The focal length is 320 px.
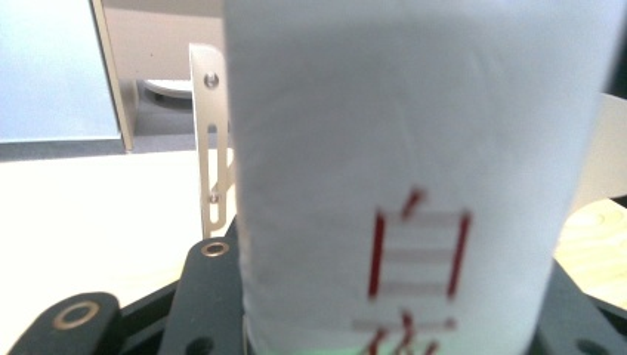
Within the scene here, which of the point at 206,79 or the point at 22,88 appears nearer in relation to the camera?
the point at 206,79

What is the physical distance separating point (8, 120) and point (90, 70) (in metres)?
0.348

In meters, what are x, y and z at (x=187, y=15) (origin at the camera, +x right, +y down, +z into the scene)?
(-0.463, -0.593, 1.165)

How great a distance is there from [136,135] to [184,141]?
210 mm

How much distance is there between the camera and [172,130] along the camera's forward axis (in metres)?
1.527

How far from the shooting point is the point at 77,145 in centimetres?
128.2

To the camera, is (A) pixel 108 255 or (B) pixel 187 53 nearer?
(A) pixel 108 255

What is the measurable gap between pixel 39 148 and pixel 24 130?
0.263ft

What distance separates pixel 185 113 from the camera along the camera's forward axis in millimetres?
1696

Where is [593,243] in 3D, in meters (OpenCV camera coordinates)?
(0.329, 0.077, 0.374)

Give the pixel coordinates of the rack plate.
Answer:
(210,139)

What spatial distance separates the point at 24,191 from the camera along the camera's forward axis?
30.7 cm

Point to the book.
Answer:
[414, 170]

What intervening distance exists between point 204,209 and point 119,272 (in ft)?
0.269

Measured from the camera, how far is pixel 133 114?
1528 millimetres

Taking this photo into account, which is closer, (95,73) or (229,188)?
(229,188)

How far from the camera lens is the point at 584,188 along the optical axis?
27.6cm

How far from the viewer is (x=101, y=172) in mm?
346

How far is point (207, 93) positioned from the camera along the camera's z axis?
21.5cm
